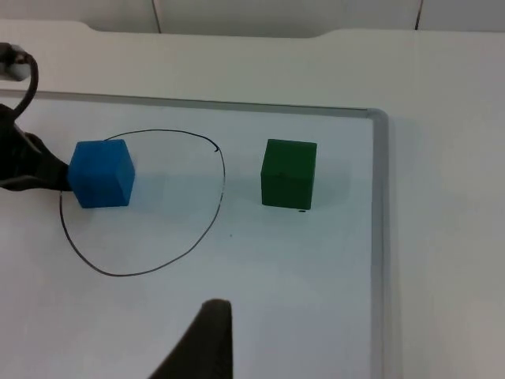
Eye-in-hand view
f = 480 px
Quick check: width of the blue cube @ x=101, y=174 (cm)? Round it. Spell it out.
Answer: seven centimetres
Any idea how wide the green cube @ x=289, y=174 is (cm)? Round it. Spell it out.
Answer: five centimetres
What's the distance from my viewpoint to the green cube @ x=289, y=174 (cm)? Round it. Spell it out.
Answer: forty-five centimetres
